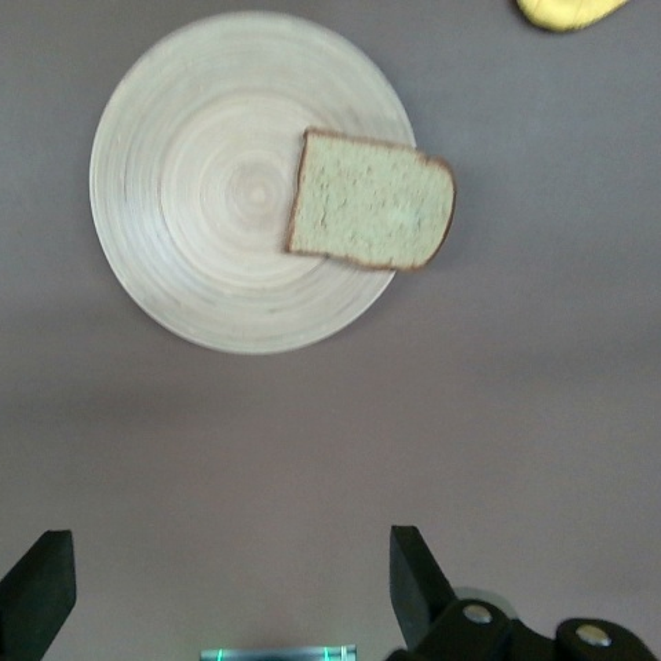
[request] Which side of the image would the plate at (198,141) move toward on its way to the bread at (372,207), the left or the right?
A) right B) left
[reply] A
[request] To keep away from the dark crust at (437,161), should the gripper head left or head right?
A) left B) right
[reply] A
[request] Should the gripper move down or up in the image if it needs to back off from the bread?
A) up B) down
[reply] B
